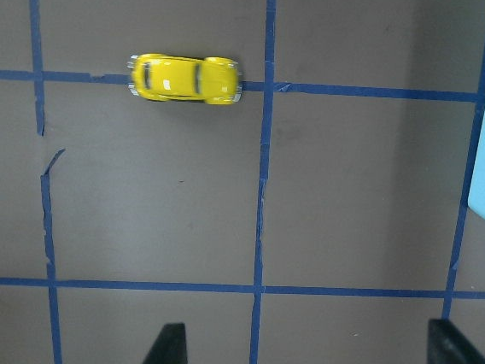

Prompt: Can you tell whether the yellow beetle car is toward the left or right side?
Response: left

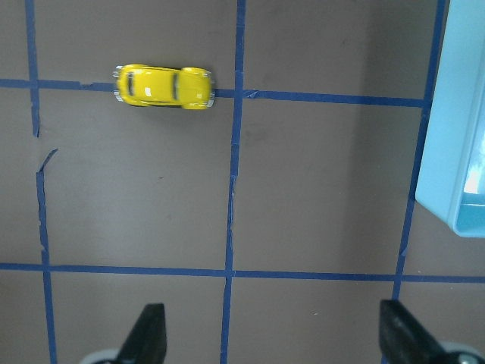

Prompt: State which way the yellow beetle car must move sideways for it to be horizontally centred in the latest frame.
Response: right

